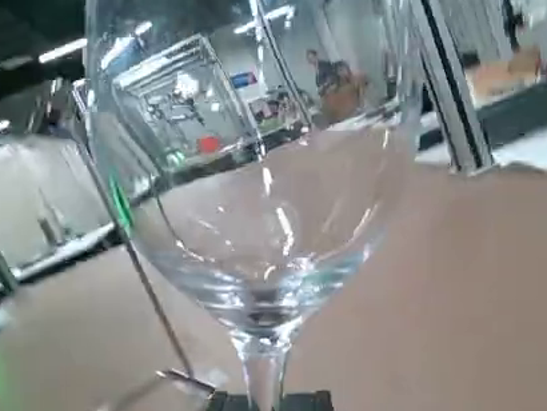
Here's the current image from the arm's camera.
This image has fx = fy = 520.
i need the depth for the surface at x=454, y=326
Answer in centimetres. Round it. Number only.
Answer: 34
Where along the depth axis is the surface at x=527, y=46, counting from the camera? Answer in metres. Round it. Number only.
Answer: 1.74
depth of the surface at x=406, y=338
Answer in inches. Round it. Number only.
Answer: 14
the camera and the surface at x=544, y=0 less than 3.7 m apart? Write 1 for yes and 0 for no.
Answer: 1
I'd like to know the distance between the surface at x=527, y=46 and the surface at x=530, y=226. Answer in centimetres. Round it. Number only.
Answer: 154
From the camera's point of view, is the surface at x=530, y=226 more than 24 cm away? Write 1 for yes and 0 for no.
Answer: 1
